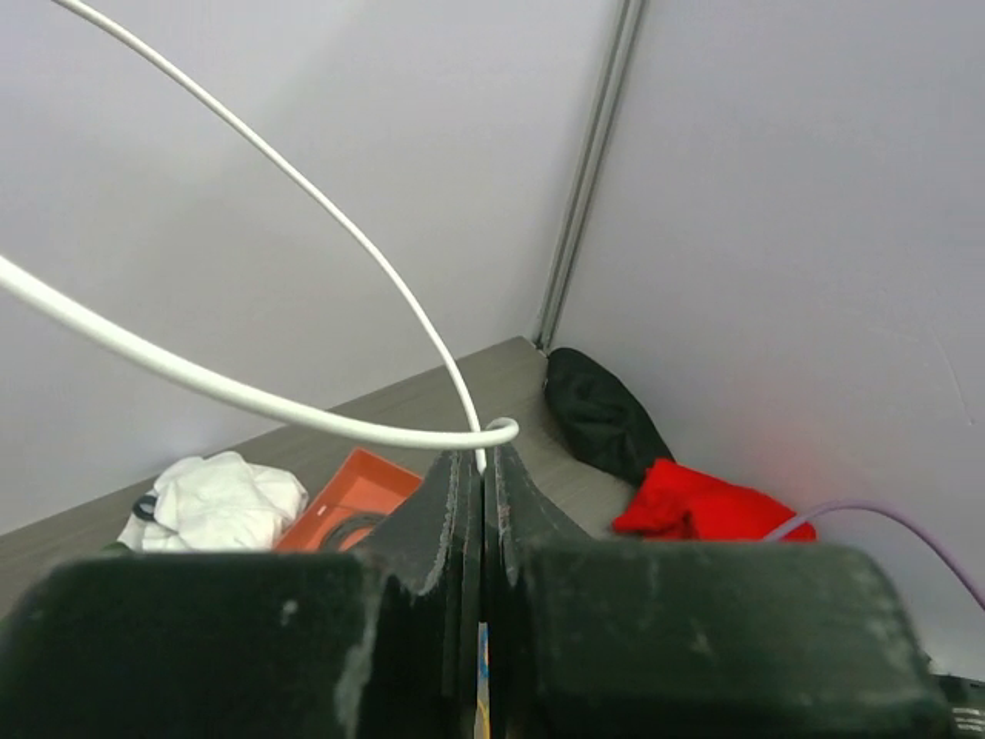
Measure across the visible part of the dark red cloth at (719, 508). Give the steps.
Real size ≈ 19.9 cm
Endpoints: (637, 495), (786, 519)
Apparent size = sqrt((786 - 637)^2 + (519 - 495)^2) = 151 px
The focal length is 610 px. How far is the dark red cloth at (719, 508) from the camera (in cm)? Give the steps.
Distance = focal length * real size / apparent size = 610 * 19.9 / 151 = 80.4 cm
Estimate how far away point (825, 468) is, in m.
0.792
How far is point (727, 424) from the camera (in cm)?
89.3
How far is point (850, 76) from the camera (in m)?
0.626
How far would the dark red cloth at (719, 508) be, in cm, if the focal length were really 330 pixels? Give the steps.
Distance = focal length * real size / apparent size = 330 * 19.9 / 151 = 43.5 cm
